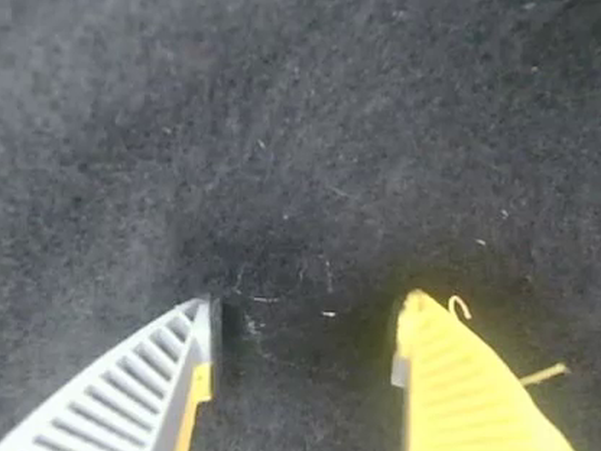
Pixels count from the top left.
point (122, 179) camera distance ... 12.8 cm
more distant of point (107, 448) / point (376, 417) ... Point (376, 417)
lens-to-point (312, 218) distance ... 12.7 cm
measured depth of point (364, 272) ... 13.0 cm
point (317, 369) depth from viewpoint ... 13.4 cm
depth of point (406, 188) ... 12.6 cm
